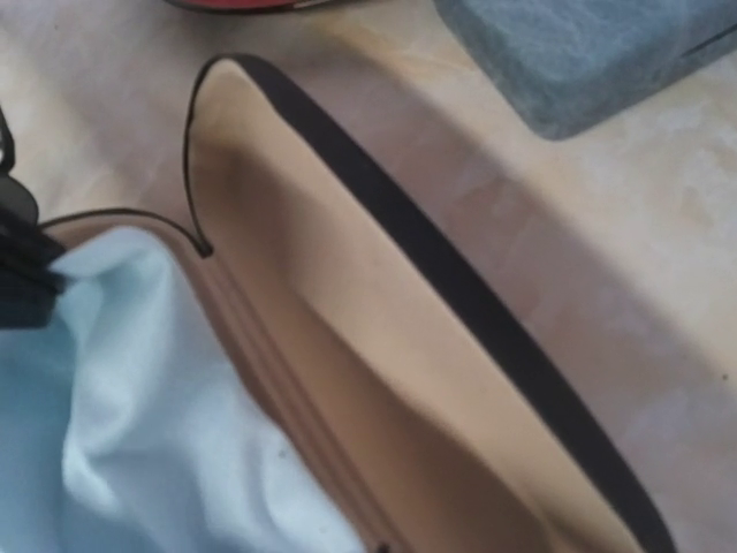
* **distance from camera to the spot at (643, 398) (inches):** 5.2
* **dist the spot at (643, 398) to the spot at (333, 108) (inches):** 4.7
* **range to the spot at (348, 169) (inches):** 4.4
* **estimated depth of the spot at (404, 53) (inches):** 6.9
* **depth separation the spot at (230, 482) to the spot at (333, 108) (inches):** 2.8
